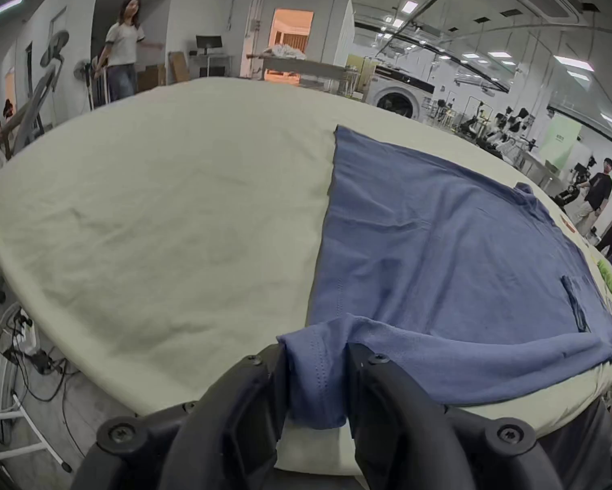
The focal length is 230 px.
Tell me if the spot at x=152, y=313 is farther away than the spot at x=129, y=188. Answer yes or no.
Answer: no
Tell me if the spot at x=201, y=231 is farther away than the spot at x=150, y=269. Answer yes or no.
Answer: yes
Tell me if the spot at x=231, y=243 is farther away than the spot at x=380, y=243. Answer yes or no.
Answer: no
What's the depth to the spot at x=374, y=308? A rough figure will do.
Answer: 15 cm
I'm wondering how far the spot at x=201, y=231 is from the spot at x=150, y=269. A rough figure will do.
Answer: 5 cm
